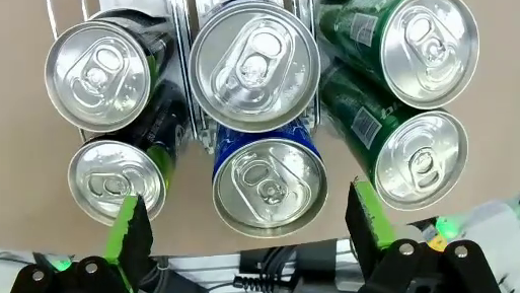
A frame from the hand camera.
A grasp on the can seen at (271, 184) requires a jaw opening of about 1.9 inches.
